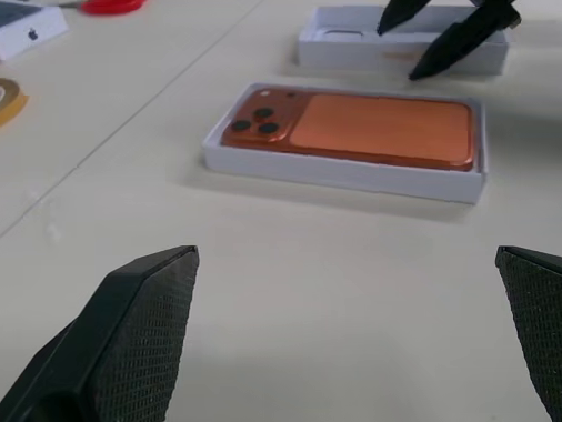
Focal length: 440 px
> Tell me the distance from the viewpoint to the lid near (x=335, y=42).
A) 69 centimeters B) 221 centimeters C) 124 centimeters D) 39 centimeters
D)
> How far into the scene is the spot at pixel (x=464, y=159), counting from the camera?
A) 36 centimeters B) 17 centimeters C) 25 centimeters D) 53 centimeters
C)
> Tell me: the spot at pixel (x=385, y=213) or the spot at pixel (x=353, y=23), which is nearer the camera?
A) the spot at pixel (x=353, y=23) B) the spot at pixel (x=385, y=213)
B)
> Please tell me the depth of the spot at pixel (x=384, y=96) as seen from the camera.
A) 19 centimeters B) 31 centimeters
B)
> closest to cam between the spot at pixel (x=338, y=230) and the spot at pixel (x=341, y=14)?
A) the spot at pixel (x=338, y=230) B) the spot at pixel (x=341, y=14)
A)
